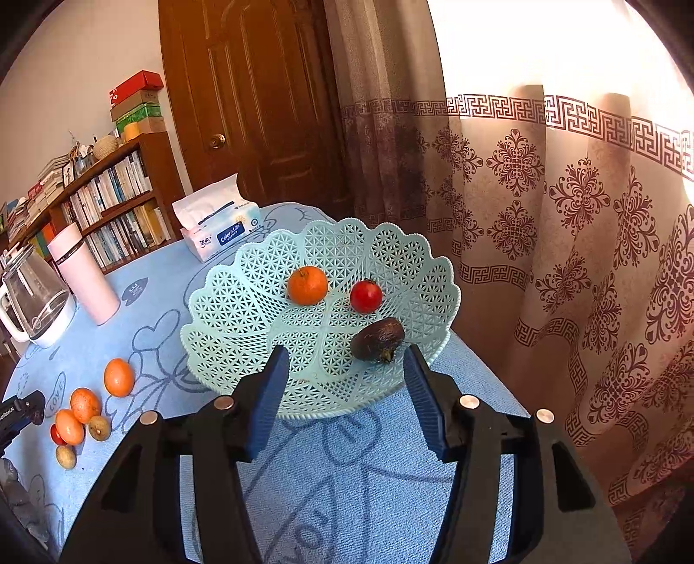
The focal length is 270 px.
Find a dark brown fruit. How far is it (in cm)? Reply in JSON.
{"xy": [376, 339], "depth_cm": 17.6}
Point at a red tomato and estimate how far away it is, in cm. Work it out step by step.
Position in the image: (365, 296)
Endpoints: (366, 279), (366, 314)
Size in the image = 314 − 279 = 35 px
Actual size ≈ 3.0 cm
Depth = focal length × actual size / size in the image = 270 × 3.0 / 35 = 23.1 cm
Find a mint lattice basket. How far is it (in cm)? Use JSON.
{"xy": [243, 300], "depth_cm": 24.8}
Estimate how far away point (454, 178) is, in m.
0.620
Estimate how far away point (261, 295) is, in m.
0.261
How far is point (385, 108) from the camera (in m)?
0.683
